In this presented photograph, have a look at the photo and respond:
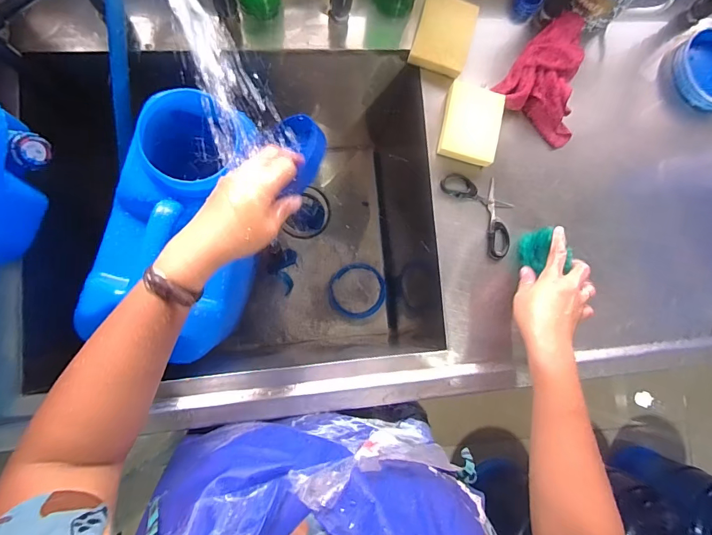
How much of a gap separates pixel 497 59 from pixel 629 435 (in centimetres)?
143.9

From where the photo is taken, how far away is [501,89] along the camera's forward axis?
58.1cm

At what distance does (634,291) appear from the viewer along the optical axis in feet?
1.956

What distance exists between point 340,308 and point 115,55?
1.884 ft

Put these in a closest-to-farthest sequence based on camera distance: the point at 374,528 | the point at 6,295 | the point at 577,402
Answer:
the point at 374,528 < the point at 577,402 < the point at 6,295

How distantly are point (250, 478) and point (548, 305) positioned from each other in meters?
0.373

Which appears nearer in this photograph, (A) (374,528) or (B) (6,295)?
(A) (374,528)

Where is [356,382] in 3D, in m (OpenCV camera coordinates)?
(0.001, 0.151, 0.537)

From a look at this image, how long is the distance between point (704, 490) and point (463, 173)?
4.053ft

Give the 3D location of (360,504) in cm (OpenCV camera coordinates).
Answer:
(0.3, 16.2, 27.9)

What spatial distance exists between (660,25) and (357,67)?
52.3cm

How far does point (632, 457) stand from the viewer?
4.503ft

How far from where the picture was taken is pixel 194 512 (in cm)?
26.6

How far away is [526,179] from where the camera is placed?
578 millimetres

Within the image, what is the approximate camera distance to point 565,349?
1.511ft

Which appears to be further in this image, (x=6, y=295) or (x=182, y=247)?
(x=6, y=295)

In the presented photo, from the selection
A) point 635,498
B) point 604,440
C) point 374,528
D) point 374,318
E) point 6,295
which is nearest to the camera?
point 374,528

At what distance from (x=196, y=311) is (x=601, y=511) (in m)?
0.466

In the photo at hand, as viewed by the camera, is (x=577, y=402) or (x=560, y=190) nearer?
(x=577, y=402)

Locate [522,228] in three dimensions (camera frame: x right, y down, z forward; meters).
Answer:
(0.238, -0.055, 0.583)

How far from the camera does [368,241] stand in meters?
0.898

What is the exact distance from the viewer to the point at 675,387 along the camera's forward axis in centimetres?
154.9

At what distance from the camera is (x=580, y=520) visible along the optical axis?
38.5 centimetres
